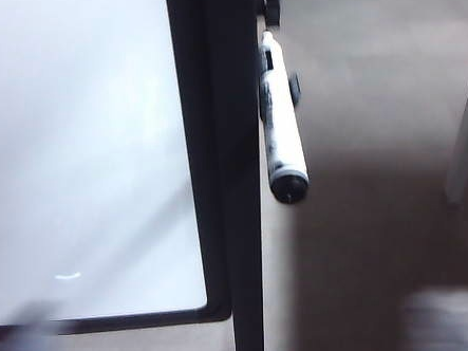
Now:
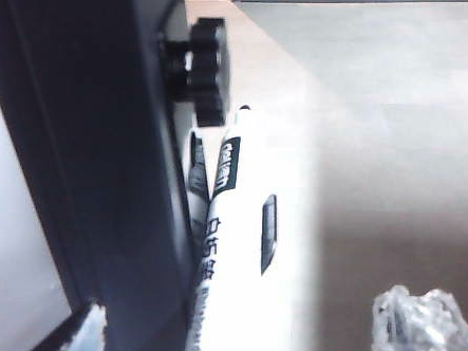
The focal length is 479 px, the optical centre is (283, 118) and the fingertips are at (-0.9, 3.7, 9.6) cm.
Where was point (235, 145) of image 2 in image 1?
[268, 55]
